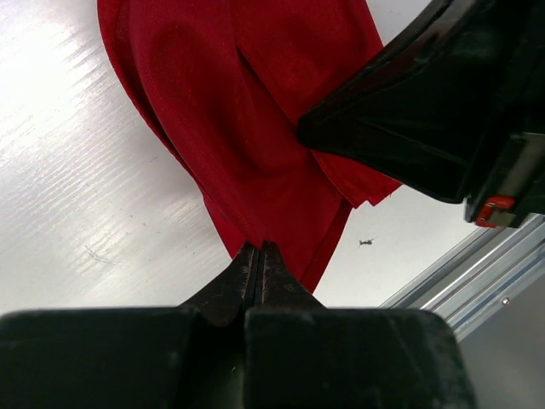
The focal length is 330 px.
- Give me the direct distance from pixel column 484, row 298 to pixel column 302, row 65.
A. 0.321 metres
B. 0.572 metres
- A.
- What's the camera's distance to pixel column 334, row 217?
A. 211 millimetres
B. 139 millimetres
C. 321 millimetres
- A.
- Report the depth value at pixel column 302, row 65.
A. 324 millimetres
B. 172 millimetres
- B.
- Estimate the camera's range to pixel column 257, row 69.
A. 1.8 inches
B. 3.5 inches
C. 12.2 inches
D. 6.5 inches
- D.
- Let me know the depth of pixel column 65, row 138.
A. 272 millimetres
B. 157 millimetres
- B.
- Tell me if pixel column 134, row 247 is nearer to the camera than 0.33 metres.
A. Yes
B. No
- A.
